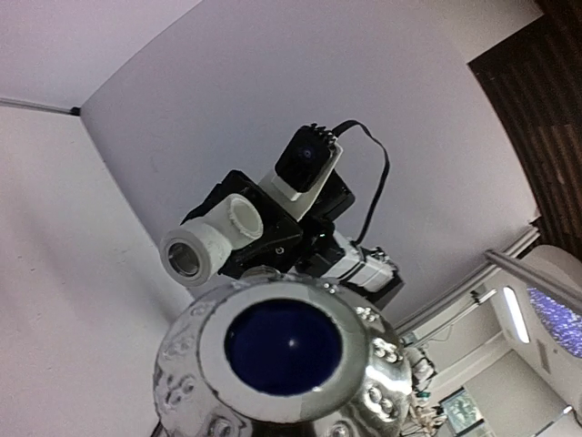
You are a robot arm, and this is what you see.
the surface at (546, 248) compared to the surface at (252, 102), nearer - The surface at (252, 102).
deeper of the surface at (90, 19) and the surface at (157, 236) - The surface at (157, 236).
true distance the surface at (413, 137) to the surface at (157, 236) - 28.1 in.
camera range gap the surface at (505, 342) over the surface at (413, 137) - 117.6 in.
